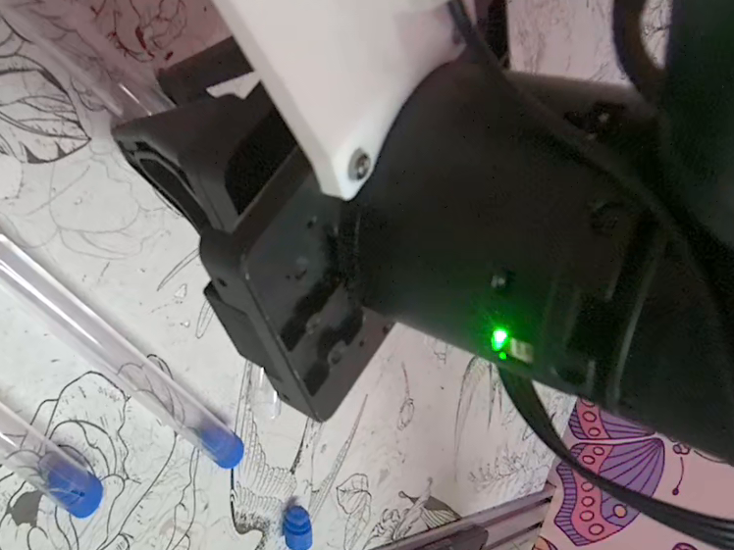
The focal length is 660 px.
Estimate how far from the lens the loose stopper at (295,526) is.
~14.1 inches.
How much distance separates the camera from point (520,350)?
~5.5 inches.
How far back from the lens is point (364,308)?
~6.8 inches.
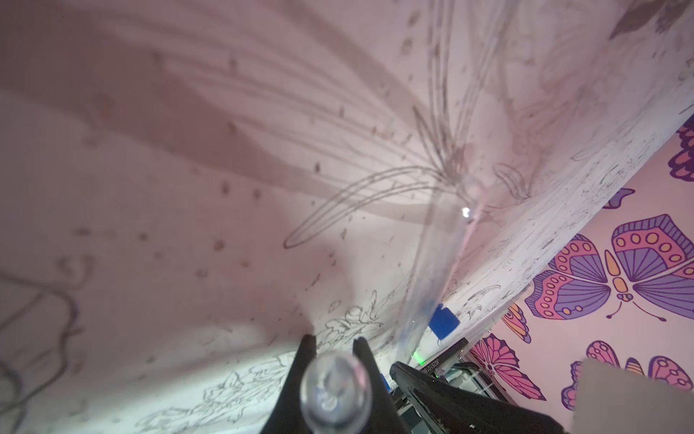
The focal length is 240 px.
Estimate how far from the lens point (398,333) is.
~6.4 inches.
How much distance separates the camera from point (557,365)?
~19.6 inches.
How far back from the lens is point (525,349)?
~21.5 inches.
